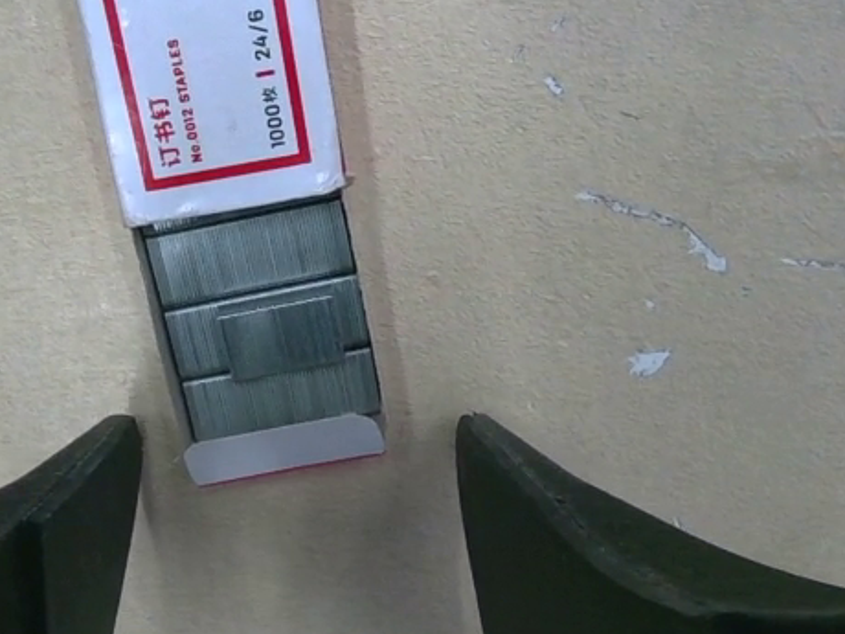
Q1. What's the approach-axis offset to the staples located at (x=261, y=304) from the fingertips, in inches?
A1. about 0.5 in

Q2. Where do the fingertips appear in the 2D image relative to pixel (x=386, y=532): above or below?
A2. above

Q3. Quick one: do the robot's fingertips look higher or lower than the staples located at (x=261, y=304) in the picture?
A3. lower

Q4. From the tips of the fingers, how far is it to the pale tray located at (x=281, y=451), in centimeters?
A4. about 0.5 cm

